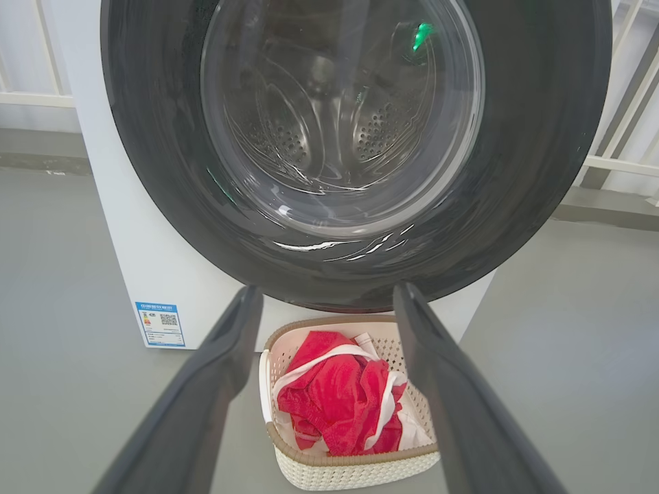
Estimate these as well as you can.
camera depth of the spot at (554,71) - 14 inches
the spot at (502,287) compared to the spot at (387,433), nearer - the spot at (387,433)
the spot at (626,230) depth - 57 inches
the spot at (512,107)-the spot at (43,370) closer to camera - the spot at (512,107)
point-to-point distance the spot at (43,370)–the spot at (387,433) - 22 inches
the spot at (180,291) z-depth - 21 inches
